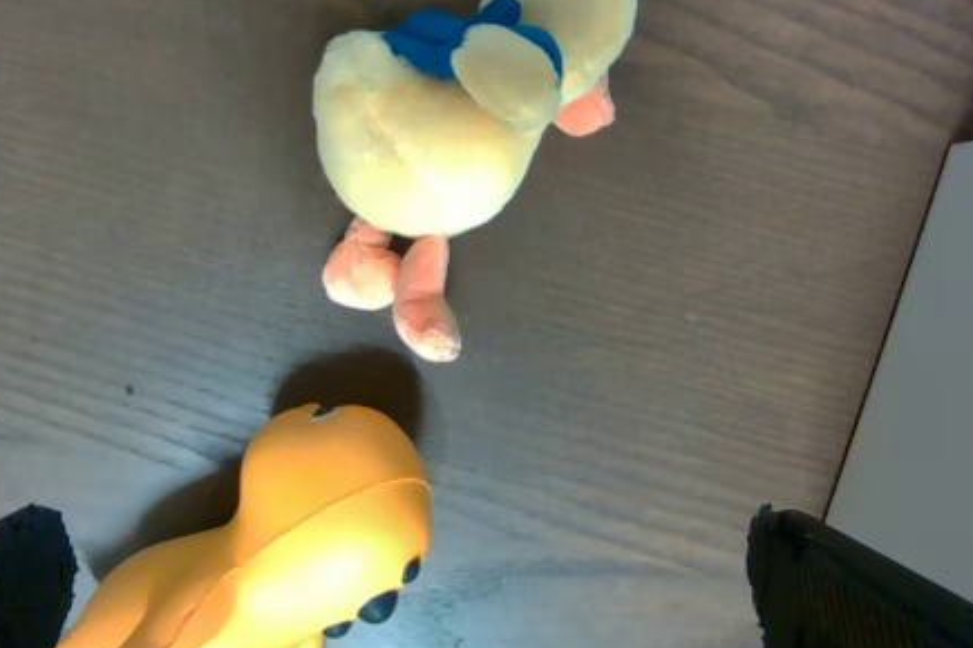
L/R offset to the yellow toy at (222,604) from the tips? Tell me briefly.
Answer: About 5.1 cm left, I think.
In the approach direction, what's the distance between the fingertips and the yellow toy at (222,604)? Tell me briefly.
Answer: Still 7.5 cm.
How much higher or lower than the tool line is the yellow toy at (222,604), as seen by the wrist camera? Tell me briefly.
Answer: It's 9.9 cm down.
